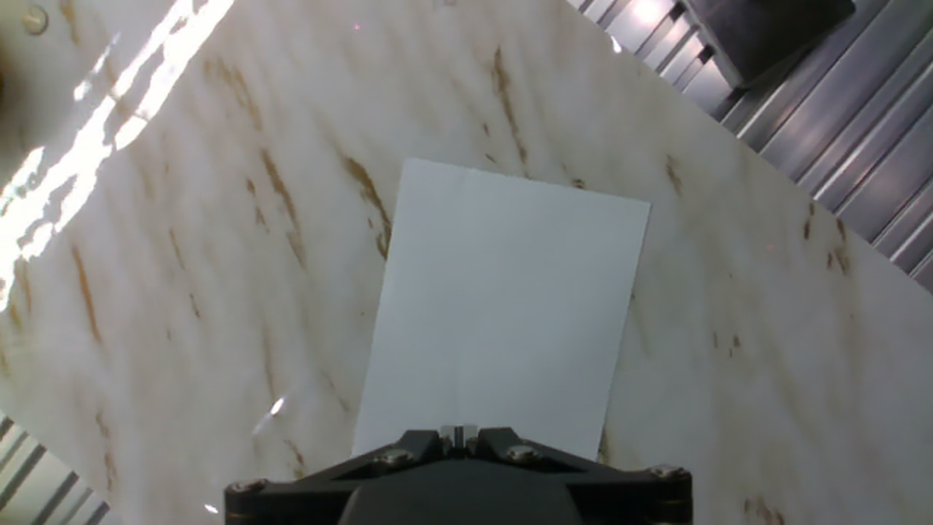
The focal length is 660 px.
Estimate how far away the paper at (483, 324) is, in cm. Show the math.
Actual size ≈ 20.8 cm
Edge pixels: (379, 305), (618, 349)
Apparent size = √((618 − 379)² + (349 − 305)²) = 243 px
Depth = focal length × actual size / apparent size = 660 × 20.8 / 243 = 56.5 cm
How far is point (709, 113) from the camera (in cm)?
53.6
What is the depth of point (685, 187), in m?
0.540
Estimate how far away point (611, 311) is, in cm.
55.4
